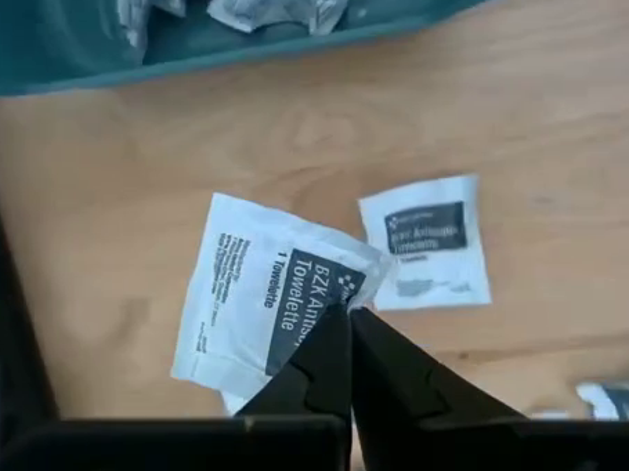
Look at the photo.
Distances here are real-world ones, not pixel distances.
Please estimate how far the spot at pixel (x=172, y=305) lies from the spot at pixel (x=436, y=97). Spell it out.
Fifteen centimetres
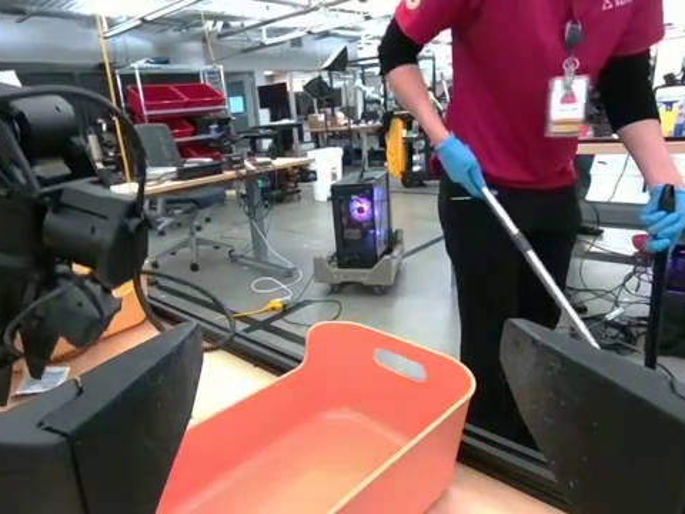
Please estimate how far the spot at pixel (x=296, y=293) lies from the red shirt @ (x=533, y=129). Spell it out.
One hundred ninety-five centimetres
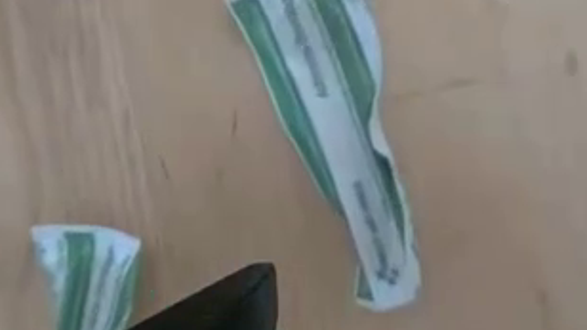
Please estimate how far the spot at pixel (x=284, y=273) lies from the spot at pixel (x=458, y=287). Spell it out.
Five centimetres
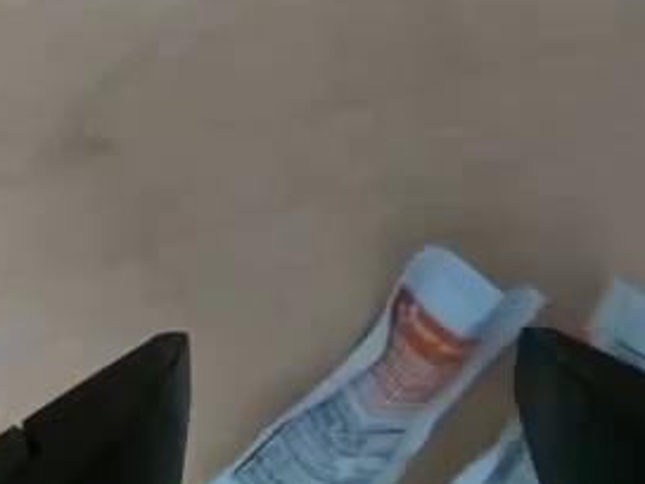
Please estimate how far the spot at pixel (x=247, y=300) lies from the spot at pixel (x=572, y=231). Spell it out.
Five centimetres
